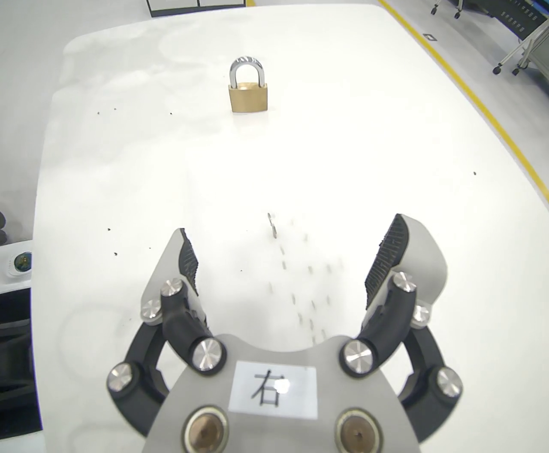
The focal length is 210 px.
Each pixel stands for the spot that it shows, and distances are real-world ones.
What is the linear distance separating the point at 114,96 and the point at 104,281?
24.5cm

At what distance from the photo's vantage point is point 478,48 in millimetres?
1745

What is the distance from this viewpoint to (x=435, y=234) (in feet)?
0.67

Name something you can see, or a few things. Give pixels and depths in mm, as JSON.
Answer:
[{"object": "small thin key", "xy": [272, 224], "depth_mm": 201}, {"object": "padlock", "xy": [249, 97], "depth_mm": 243}]

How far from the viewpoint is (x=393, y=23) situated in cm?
35.7

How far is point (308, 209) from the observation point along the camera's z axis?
0.21 metres

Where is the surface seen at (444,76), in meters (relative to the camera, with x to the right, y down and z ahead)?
(0.259, -0.215, 0.306)

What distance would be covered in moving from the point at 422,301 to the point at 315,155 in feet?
0.60

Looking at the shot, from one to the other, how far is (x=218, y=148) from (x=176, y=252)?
168 millimetres

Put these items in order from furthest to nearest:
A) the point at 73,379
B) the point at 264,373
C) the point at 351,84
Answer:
the point at 351,84, the point at 73,379, the point at 264,373

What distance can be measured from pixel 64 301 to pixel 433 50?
8.515ft

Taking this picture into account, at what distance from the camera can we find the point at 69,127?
0.793 feet

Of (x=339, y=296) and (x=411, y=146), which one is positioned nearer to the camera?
(x=339, y=296)

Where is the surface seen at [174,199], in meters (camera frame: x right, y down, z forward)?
(-0.106, -0.015, 0.208)

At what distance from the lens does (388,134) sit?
250mm

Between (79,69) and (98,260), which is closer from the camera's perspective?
(98,260)

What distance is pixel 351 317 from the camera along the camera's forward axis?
0.17 meters

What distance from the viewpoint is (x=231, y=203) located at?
208mm
